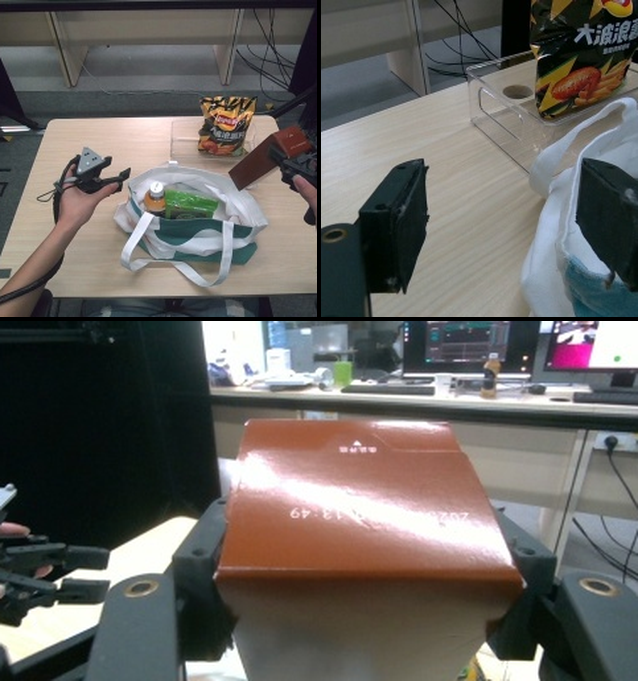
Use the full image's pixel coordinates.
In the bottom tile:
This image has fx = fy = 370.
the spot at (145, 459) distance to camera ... 5.2 feet
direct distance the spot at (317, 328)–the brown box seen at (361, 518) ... 13.8 feet
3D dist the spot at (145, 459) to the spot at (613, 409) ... 5.7 feet
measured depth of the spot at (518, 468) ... 4.9 feet
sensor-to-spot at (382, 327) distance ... 11.9 feet
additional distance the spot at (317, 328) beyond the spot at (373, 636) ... 12.4 feet
